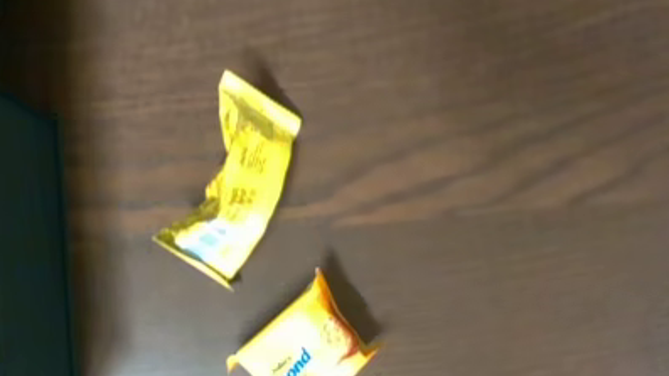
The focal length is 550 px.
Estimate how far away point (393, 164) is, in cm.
33.1
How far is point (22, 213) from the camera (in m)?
0.30
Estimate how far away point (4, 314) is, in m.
0.27
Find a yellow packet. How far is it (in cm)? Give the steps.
Position in the image: (211, 238)
Opposite edges: (197, 267), (267, 97)
Apparent size = √((267 - 197)² + (267 - 97)²) = 184 px
Physical size ≈ 10.5 cm
Distance from the camera = focal length × physical size / apparent size = 550 × 10.5 / 184 = 31.4 cm
